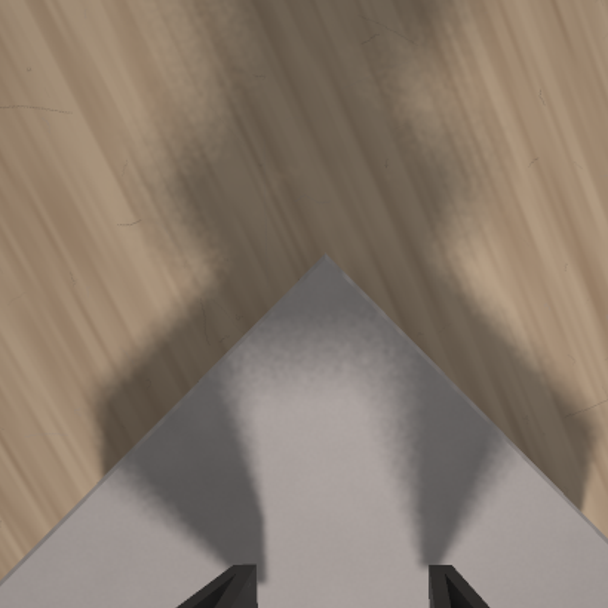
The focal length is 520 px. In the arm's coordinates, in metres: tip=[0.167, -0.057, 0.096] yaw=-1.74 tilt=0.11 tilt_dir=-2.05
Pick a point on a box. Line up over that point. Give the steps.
Box: at (329, 536)
Going straight down, the gripper lands at: (342, 567)
Error right in the picture ≈ -0.002 m
Error up in the picture ≈ 0.007 m
Picture right, in the arm's axes = (cos(yaw), sin(yaw)) = (cos(-1.74), sin(-1.74)) = (-0.168, -0.986)
Picture up, in the arm's axes = (-sin(yaw), cos(yaw)) = (0.986, -0.168)
Move = error right × picture right + error up × picture up = -0.002 × (-0.168, -0.986) + 0.007 × (0.986, -0.168) = (0.007, 0.001) m
Target = tip + move = (0.167, -0.057) + (0.007, 0.001) = (0.174, -0.056) m
Length of the move = √(0.007² + 0.001²) = 0.007 m
Already lined up (within 0.02 m)? 0.007 < 0.02, so yes
